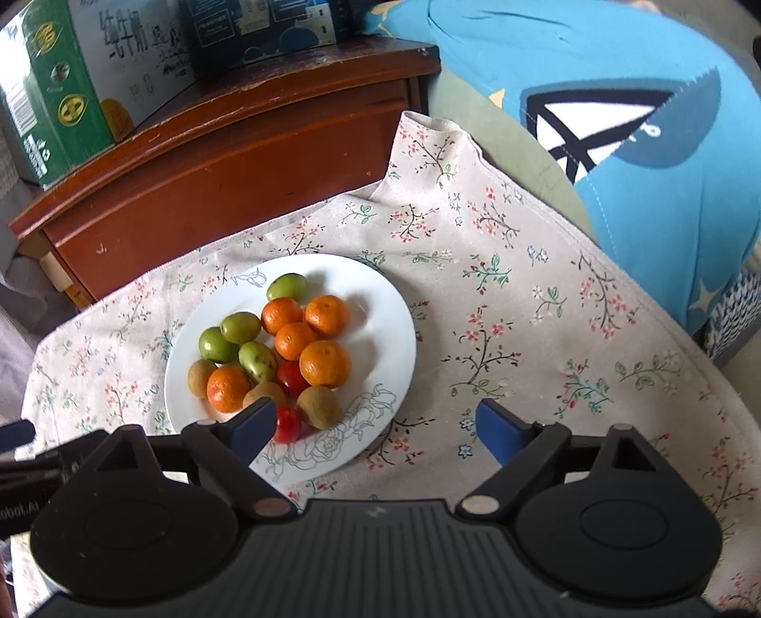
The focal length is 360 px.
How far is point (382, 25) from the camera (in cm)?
33.1
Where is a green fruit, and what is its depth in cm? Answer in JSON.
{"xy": [241, 327], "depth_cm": 24.7}
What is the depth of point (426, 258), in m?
0.308
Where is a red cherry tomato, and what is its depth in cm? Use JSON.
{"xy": [289, 419], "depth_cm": 20.6}
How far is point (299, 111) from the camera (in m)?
0.288
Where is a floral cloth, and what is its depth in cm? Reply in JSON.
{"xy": [527, 318], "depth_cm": 25.7}
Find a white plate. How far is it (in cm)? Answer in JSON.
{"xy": [379, 337], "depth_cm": 26.0}
